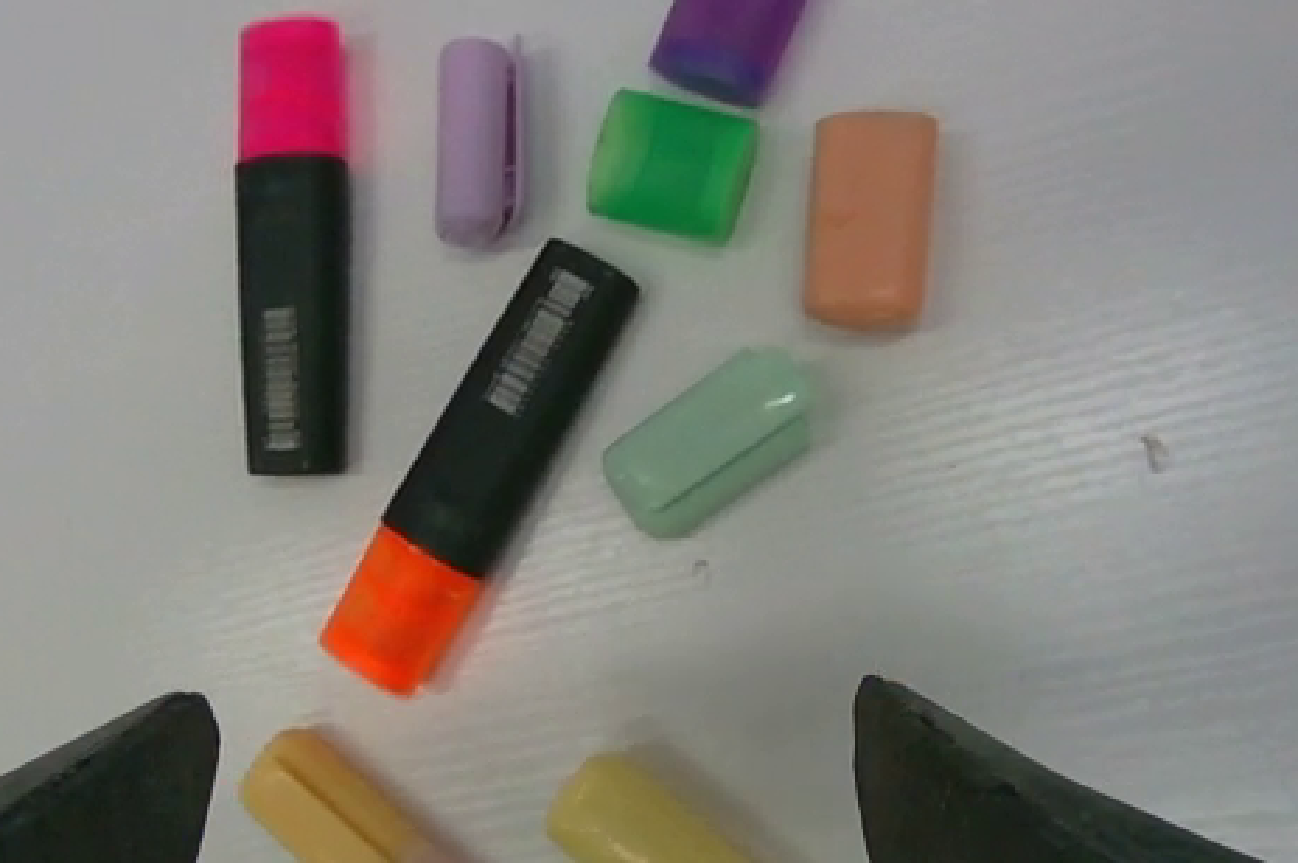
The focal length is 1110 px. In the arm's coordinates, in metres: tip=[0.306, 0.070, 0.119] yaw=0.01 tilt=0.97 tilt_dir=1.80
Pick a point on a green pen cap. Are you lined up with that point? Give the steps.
Green pen cap: at (671, 166)
Spot straight below the gripper: (681, 683)
Gap right in the picture ≈ 0.004 m
Gap up in the picture ≈ 0.106 m
Picture right, in the arm's axes = (cos(yaw), sin(yaw)) = (cos(0.01), sin(0.01)) = (1.000, 0.010)
Picture up, in the arm's axes = (-sin(yaw), cos(yaw)) = (-0.010, 1.000)
Move = gap right × picture right + gap up × picture up = 0.004 × (1.000, 0.010) + 0.106 × (-0.010, 1.000) = (0.003, 0.106) m
Target = tip + move = (0.306, 0.070) + (0.003, 0.106) = (0.309, 0.176) m
Distance to move = √(0.003² + 0.106²) = 0.106 m
Lined up (within 0.02 m)? 0.106 ≥ 0.02, so no
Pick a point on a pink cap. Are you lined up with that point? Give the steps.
Pink cap: at (292, 57)
Spot straight below the gripper: (681, 683)
Gap right in the picture ≈ -0.082 m
Gap up in the picture ≈ 0.142 m
Picture right, in the arm's axes = (cos(yaw), sin(yaw)) = (cos(0.01), sin(0.01)) = (1.000, 0.010)
Picture up, in the arm's axes = (-sin(yaw), cos(yaw)) = (-0.010, 1.000)
Move = gap right × picture right + gap up × picture up = -0.082 × (1.000, 0.010) + 0.142 × (-0.010, 1.000) = (-0.083, 0.141) m
Target = tip + move = (0.306, 0.070) + (-0.083, 0.141) = (0.223, 0.211) m
Distance to move = √((-0.083)² + 0.141²) = 0.164 m
Lined up (within 0.02 m)? 0.164 ≥ 0.02, so no
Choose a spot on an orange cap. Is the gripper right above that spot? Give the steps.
Orange cap: at (391, 629)
Spot straight below the gripper: (681, 683)
Gap right in the picture ≈ -0.061 m
Gap up in the picture ≈ 0.013 m
Picture right, in the arm's axes = (cos(yaw), sin(yaw)) = (cos(0.01), sin(0.01)) = (1.000, 0.010)
Picture up, in the arm's axes = (-sin(yaw), cos(yaw)) = (-0.010, 1.000)
Move = gap right × picture right + gap up × picture up = -0.061 × (1.000, 0.010) + 0.013 × (-0.010, 1.000) = (-0.061, 0.012) m
Target = tip + move = (0.306, 0.070) + (-0.061, 0.012) = (0.245, 0.082) m
Distance to move = √((-0.061)² + 0.012²) = 0.062 m
Lined up (within 0.02 m)? 0.062 ≥ 0.02, so no
